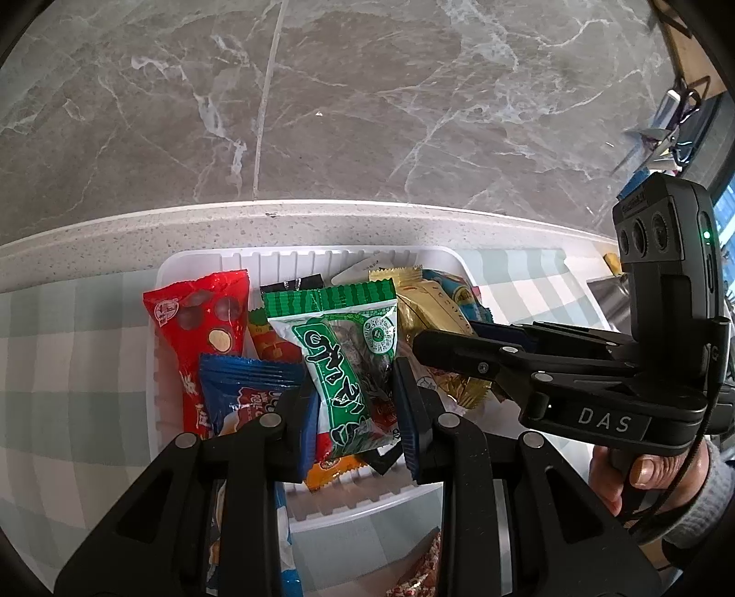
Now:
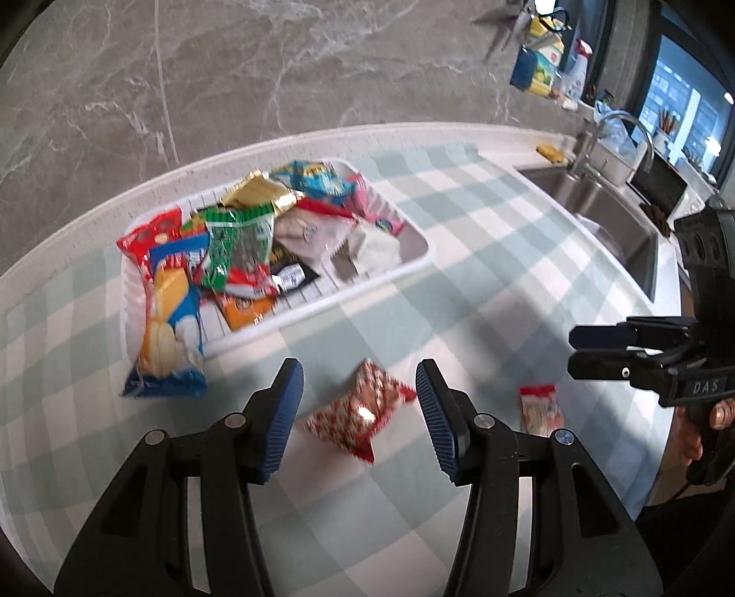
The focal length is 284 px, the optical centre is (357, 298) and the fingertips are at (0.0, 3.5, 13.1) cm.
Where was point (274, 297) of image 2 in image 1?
[363, 457]
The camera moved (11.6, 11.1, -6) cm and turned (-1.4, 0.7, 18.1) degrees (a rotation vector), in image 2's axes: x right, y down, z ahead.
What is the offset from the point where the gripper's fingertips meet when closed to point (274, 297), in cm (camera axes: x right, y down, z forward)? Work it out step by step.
Match in image 1: (363, 457)
Lens distortion: too large to triangulate
Depth by eye ≈ 25.3 cm
Right of the camera ≈ -7.7 cm
Down from the camera ≈ -0.1 cm
From the fingertips = (right, down, depth) − fingertips = (-7.7, -0.1, 25.3) − (0.0, 3.5, 13.1) = (-7.7, -3.6, 12.2) cm
Between the fingers? no
